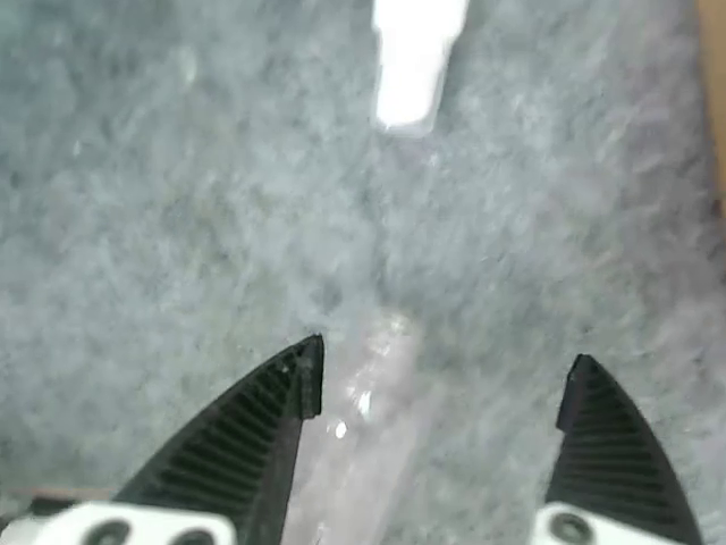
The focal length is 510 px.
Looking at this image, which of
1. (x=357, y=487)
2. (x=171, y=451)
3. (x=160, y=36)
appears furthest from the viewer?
(x=357, y=487)

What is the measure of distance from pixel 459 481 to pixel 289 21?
0.578ft

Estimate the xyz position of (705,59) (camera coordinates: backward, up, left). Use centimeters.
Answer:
(-14.6, 6.0, -9.9)

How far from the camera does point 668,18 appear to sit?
142 mm

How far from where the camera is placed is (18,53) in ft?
0.470

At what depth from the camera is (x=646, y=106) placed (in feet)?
0.496

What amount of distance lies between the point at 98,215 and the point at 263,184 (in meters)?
0.053

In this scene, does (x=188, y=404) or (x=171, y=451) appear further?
(x=188, y=404)

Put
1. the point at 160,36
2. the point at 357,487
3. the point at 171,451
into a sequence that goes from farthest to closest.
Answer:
the point at 357,487 > the point at 160,36 > the point at 171,451

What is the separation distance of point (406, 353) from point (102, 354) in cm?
10.7

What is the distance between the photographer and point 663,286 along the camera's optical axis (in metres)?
0.174

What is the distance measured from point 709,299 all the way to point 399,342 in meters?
0.107

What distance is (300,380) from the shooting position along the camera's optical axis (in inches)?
4.68

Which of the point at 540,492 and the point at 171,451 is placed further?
the point at 540,492

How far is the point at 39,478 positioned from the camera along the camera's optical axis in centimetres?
20.4

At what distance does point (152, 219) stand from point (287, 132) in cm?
5.2

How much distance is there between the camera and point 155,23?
141 mm

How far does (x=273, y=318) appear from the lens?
0.580 ft

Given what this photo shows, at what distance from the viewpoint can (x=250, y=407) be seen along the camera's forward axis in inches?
4.15

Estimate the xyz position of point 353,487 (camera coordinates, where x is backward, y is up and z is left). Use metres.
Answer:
(-0.206, -0.087, 0.002)

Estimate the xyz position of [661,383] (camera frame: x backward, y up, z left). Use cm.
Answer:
(-18.9, -4.1, -11.1)

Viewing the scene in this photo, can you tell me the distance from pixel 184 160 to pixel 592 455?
0.432 feet

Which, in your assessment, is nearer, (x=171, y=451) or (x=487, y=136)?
(x=171, y=451)
